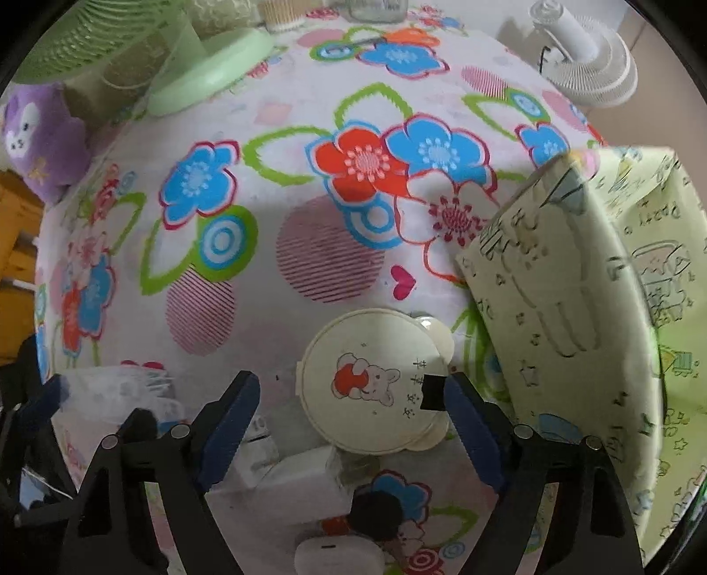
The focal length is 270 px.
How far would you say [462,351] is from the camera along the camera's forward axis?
5.32 inches

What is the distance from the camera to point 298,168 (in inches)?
6.32

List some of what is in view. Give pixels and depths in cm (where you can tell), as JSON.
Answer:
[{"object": "round cream case", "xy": [371, 381], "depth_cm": 12.8}, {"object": "white charger", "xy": [305, 482], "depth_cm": 9.3}, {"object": "pale green fabric bin", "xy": [575, 332], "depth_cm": 6.2}, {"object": "white oval gadget", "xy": [338, 555]}]

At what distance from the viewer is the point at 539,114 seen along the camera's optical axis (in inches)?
6.37

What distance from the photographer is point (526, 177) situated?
0.493 feet

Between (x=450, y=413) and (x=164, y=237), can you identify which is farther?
(x=164, y=237)

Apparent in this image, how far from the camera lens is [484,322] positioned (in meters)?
0.137

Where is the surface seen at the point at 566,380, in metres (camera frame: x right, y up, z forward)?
(0.076, -0.027, 0.071)

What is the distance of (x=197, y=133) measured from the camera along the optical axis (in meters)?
0.178

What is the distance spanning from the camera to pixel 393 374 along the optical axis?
128mm

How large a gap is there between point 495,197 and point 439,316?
8.9cm

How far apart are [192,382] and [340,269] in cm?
11.3

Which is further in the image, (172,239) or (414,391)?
(172,239)

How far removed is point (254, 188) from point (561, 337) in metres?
0.183

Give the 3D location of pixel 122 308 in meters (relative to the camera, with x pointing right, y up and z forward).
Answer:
(-0.175, -0.005, 0.154)

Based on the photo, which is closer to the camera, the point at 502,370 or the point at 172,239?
the point at 502,370

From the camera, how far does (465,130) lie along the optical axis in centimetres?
15.9

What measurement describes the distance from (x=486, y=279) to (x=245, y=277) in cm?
12.8
